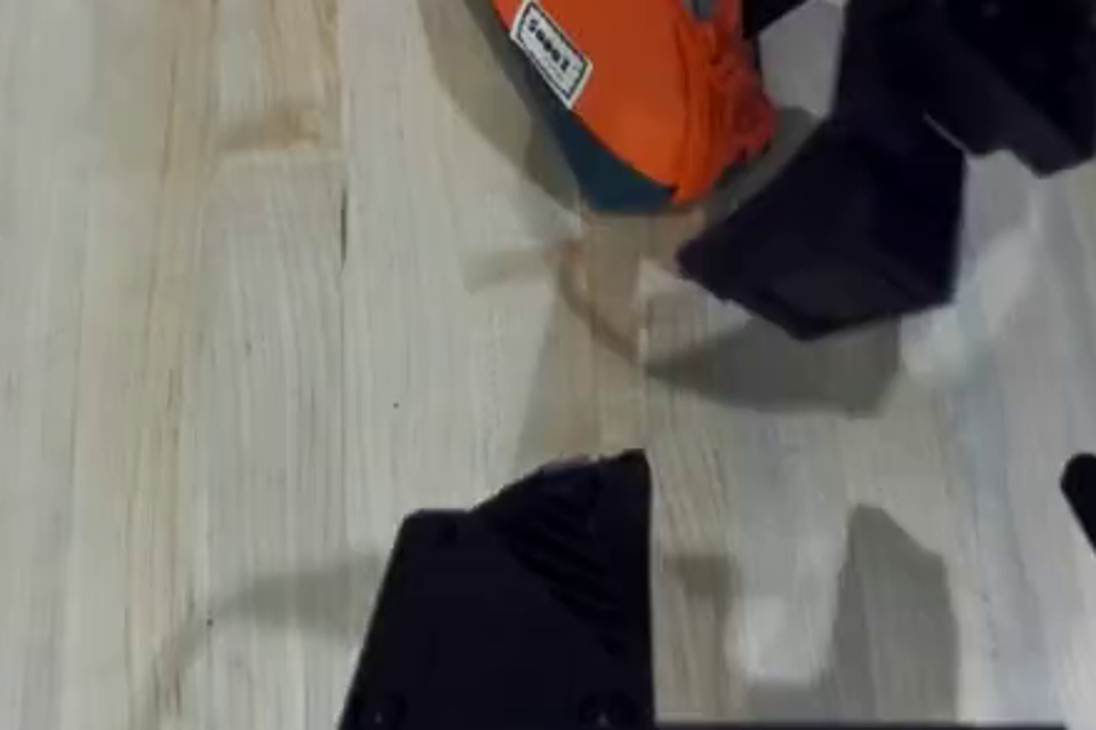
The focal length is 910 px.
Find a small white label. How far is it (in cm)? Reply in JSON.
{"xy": [544, 41], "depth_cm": 32.7}
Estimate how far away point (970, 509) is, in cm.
34.6
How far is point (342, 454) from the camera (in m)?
0.325
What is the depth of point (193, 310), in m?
0.332
